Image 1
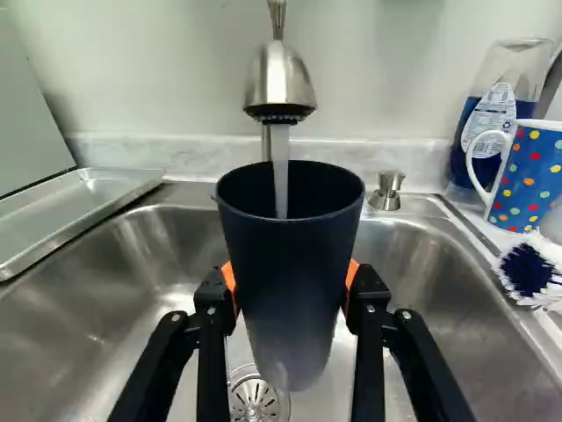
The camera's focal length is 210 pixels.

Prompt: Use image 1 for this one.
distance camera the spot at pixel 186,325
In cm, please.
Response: 12.0cm

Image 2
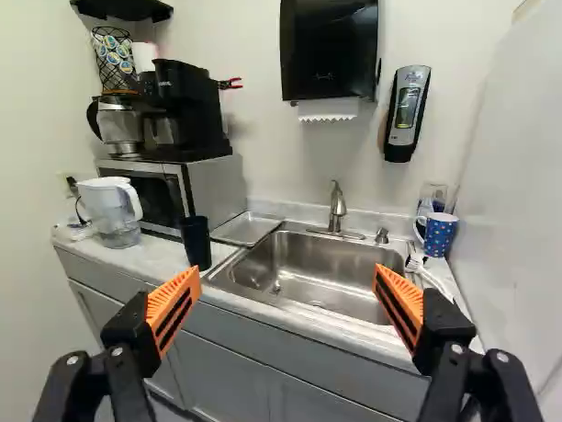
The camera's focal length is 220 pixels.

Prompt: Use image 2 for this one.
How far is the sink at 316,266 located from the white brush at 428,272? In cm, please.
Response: 40.7cm

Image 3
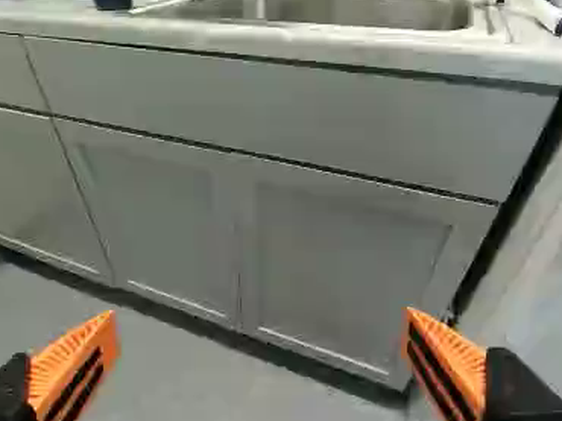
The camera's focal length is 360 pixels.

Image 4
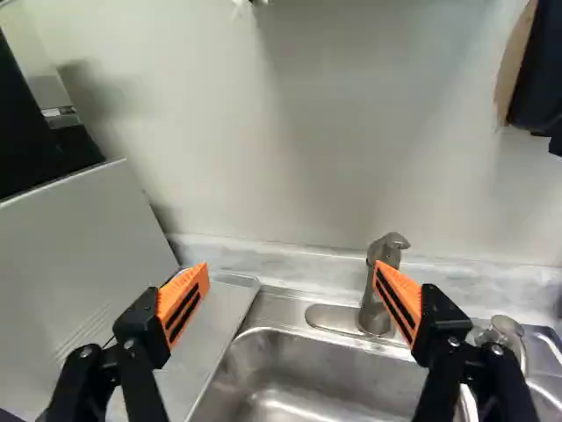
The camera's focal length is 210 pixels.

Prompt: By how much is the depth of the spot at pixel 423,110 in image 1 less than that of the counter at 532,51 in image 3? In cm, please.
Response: 6.9cm

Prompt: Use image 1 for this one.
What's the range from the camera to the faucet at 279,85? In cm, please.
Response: 12.6cm

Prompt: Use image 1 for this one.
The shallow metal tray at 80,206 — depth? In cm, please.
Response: 36.6cm

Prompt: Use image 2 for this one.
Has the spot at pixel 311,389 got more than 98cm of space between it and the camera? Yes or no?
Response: No

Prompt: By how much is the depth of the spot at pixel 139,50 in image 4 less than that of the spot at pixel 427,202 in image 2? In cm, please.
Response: 42.3cm

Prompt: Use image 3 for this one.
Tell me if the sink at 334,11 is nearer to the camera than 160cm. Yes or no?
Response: Yes

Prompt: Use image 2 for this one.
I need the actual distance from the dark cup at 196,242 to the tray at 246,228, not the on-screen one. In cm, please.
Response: 29.7cm

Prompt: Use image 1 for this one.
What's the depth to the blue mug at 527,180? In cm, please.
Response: 25.9cm

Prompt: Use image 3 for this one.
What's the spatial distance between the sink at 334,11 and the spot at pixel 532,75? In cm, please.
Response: 54.1cm

